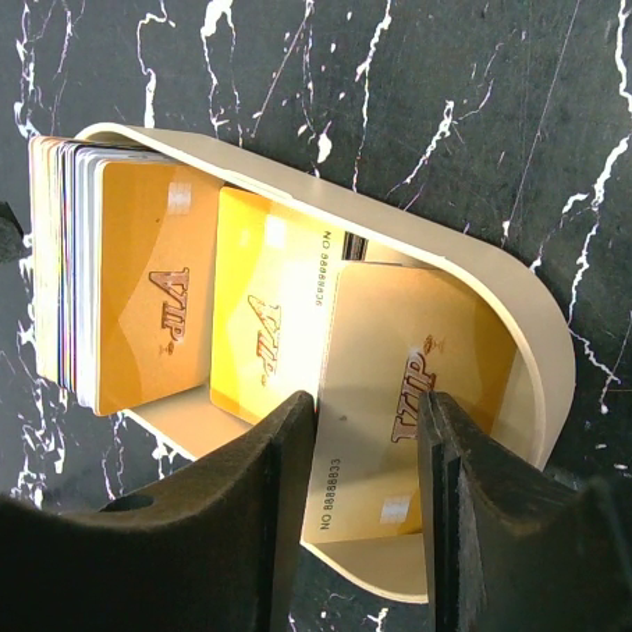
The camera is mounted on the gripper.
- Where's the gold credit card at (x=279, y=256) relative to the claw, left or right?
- left
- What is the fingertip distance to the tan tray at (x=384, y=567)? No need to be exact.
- approx. 0.05 m
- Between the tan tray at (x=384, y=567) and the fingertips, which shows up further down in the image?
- the tan tray at (x=384, y=567)
